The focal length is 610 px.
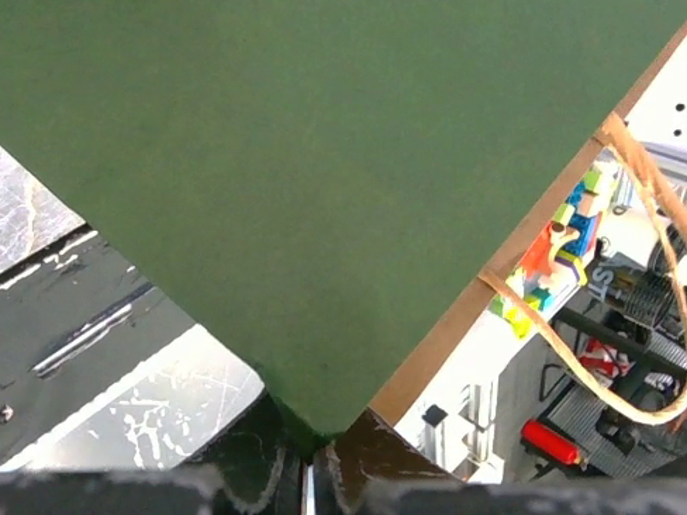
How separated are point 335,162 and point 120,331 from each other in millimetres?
351

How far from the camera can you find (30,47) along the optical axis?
0.108m

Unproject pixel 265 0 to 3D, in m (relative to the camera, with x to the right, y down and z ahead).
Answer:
(-0.013, -0.042, 0.100)

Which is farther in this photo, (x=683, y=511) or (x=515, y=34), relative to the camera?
(x=515, y=34)

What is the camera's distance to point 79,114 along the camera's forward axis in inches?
4.09

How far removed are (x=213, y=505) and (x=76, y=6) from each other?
0.336 ft

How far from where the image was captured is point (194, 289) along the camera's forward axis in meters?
0.097

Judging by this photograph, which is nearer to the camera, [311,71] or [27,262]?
[311,71]

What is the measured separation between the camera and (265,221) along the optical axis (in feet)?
0.317

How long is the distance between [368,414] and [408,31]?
60mm

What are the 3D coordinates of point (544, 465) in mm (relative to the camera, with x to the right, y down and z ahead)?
(1411, 1469, 4314)

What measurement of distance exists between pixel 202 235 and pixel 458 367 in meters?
0.749

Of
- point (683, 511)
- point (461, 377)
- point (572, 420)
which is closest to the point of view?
point (683, 511)

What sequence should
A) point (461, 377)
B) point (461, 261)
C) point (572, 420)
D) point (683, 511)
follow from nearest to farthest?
1. point (683, 511)
2. point (461, 261)
3. point (461, 377)
4. point (572, 420)

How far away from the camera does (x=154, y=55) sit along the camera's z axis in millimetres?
102

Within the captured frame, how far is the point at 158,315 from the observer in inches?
16.72

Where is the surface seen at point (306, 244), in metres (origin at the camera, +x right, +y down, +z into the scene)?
(-0.006, -0.002, 0.096)

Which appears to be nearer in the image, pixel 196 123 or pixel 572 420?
pixel 196 123

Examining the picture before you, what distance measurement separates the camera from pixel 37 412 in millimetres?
383

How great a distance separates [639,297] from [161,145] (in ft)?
3.292

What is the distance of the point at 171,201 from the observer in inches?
3.89

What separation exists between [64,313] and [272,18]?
32.6 centimetres

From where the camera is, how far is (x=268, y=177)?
9.7 centimetres
